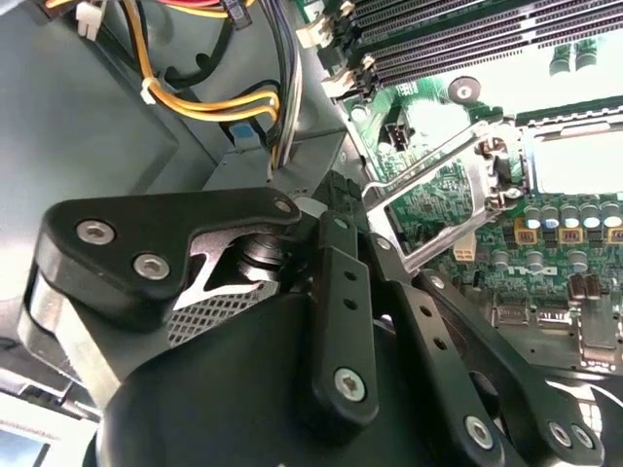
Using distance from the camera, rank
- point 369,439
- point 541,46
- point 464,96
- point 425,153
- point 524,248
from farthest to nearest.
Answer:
point 524,248
point 425,153
point 464,96
point 541,46
point 369,439

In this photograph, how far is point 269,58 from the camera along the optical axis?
0.173 metres

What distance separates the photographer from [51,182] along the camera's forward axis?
16.3 centimetres

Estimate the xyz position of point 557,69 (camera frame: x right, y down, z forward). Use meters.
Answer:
(0.079, -0.052, 0.122)

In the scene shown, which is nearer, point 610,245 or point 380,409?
point 380,409

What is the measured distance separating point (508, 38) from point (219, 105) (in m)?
0.094

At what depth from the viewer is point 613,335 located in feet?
0.636

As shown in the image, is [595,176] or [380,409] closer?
[380,409]

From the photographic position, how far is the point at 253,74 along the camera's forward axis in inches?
7.16

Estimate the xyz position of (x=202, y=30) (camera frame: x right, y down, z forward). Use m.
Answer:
(-0.048, -0.090, 0.171)

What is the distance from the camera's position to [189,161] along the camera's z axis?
22.7 centimetres

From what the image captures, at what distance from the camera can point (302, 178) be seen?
17.9 cm

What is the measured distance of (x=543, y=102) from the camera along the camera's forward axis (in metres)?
0.137

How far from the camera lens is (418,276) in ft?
0.393

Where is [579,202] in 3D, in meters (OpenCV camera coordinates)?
(0.117, -0.012, 0.166)

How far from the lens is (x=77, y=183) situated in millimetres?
172

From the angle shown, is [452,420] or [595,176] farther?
[595,176]

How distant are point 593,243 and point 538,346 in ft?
0.264

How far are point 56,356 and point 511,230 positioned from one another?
7.55 inches

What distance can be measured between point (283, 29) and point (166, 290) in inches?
4.28

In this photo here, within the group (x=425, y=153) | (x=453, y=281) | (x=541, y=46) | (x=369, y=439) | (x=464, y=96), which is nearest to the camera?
(x=369, y=439)

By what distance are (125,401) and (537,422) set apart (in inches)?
3.21

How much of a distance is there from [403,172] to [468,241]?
53 millimetres
